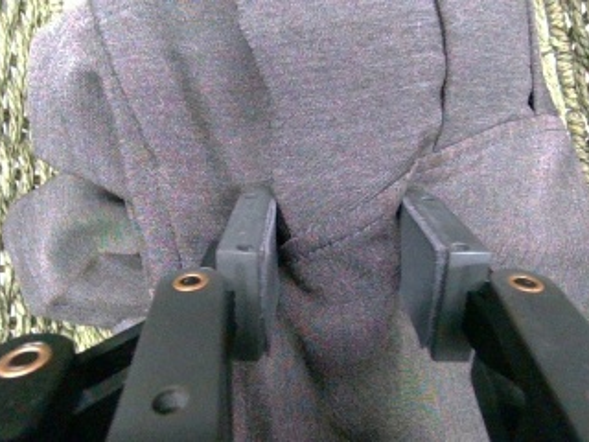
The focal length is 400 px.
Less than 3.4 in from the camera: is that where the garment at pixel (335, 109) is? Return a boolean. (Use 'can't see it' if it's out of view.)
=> False
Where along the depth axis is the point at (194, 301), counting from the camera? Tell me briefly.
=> 2.7 in, roughly.
